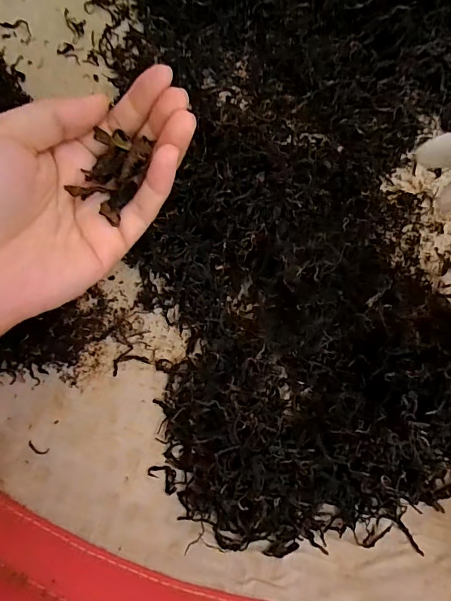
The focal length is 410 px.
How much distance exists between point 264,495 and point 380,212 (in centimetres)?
19.3

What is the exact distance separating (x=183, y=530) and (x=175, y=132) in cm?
21.7

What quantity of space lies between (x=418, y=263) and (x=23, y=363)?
0.267 m

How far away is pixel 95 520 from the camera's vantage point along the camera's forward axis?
0.235 m

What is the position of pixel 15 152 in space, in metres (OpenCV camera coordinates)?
(-0.086, -0.061, 0.167)

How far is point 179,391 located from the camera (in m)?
0.259

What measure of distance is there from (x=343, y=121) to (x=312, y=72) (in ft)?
0.126

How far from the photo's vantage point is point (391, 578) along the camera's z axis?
0.229m

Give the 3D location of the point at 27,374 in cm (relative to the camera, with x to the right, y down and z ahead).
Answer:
(-12.6, 4.8, 26.1)

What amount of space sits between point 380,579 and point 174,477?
12.9 cm

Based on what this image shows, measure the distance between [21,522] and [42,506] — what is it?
0.51 inches

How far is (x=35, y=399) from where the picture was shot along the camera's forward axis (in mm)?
258

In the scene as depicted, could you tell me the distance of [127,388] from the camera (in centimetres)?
26.2

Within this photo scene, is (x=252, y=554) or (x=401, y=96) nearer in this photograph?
(x=252, y=554)

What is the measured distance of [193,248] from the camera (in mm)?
263

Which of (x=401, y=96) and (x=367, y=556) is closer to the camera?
(x=367, y=556)

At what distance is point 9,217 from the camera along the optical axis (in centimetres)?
16.7

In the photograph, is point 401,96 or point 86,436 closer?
point 86,436

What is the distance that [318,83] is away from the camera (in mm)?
278

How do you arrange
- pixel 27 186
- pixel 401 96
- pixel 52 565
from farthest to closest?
pixel 401 96 > pixel 52 565 > pixel 27 186

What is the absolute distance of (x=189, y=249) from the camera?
0.859 ft

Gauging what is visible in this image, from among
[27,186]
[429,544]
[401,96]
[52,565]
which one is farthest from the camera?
[401,96]

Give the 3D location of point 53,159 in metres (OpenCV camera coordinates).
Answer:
(-0.081, -0.067, 0.192)
